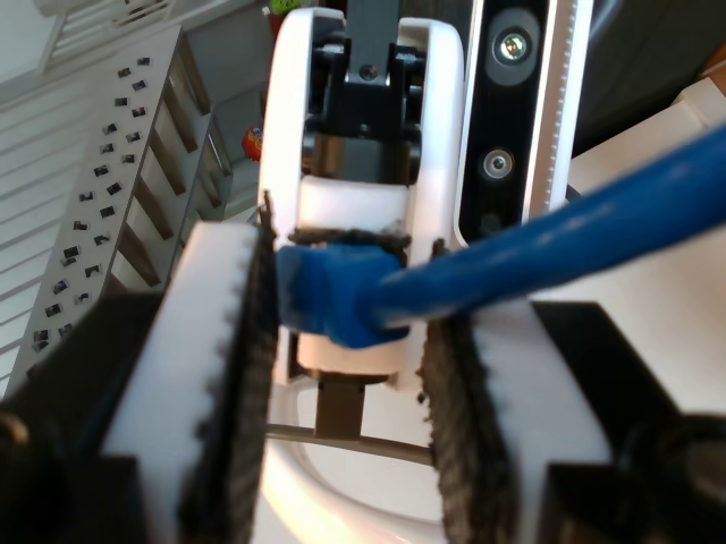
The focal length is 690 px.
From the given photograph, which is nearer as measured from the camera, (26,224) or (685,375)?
(685,375)

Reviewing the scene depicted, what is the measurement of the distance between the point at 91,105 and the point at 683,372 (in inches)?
111.42

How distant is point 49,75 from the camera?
10.618 feet

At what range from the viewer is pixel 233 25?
3473 millimetres

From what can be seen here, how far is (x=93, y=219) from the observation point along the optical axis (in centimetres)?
339.5

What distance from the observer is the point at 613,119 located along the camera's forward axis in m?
1.70

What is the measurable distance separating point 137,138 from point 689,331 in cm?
264.1

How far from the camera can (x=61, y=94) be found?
326.7cm

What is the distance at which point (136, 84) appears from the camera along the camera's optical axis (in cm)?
331.4

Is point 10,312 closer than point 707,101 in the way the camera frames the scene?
No

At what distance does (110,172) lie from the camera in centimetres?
336.3

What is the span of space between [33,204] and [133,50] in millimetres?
875

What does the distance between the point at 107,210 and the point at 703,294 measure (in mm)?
2719

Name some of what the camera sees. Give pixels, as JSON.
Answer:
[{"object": "blue cable", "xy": [545, 237]}]

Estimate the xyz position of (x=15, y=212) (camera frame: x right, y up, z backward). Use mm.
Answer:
(-1693, 271, -3313)

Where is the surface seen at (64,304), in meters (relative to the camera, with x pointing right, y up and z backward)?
(-1.519, -0.173, -3.441)

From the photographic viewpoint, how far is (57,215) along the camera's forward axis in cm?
332.9
